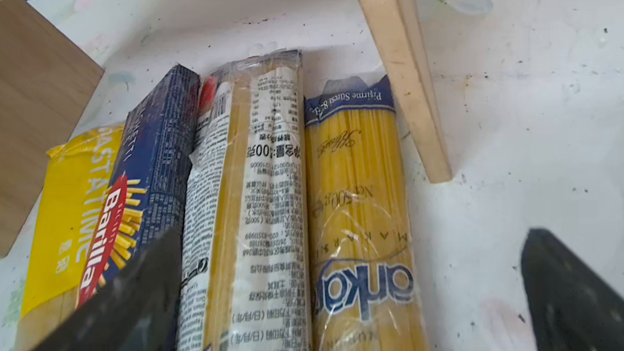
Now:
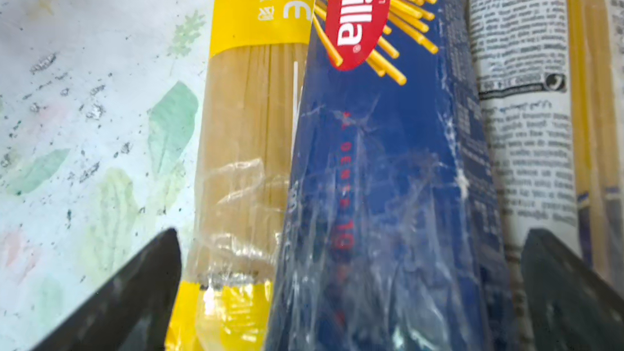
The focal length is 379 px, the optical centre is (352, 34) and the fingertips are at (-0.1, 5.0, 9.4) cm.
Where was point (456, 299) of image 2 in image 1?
out of view
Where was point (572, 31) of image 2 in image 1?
[218, 220]
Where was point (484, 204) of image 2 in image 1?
out of view
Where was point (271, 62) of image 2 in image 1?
[62, 311]
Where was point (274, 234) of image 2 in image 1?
out of view
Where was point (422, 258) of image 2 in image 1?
out of view
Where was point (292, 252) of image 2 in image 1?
out of view
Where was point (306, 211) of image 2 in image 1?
out of view
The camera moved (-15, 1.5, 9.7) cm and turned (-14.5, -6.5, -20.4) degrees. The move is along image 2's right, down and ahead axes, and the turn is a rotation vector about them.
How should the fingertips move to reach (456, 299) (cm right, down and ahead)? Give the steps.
Same point in image 1: out of view, so can't triangulate
Depth by eye ≈ 9.3 cm
Right of the camera ≈ 2.6 cm
Down from the camera ≈ 6.0 cm
From the fingertips = (right, down, depth) - fingertips = (2.6, 6.0, 9.3) - (-0.1, 5.0, 9.4) = (2.7, 1.0, -0.1) cm
Between the fingers? maybe
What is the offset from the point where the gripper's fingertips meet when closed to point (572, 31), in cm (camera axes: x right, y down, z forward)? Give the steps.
Same point in image 1: (218, 220)
Lens distortion: small
Without the rotation = (218, 220) rotated by (14.5, 6.5, 20.4) degrees = (237, 66)
Parallax in x = 237 - 572 = -335 px
Pixels from centre = 237 - 352 = -115 px
Depth = (focal length × move right - pixels from centre × move ahead) / parallax = (379 × (-15) - (-115) × 9.7) / (-335) = (-5685 - (-1115.5)) / (-335) = -4569.5 / (-335) = 13.6 cm
Right of the camera = (x - centre x) × depth / focal length = (572 - 352) × 13.6 / 379 = 7.9 cm
Down from the camera = (y - centre y) × depth / focal length = (31 - 34) × 13.6 / 379 = -0.1 cm
From the fingertips = (right, down, depth) - fingertips = (7.9, -0.1, 13.6) - (-0.1, 5.0, 9.4) = (8.0, -5.1, 4.2) cm
Between the fingers? no
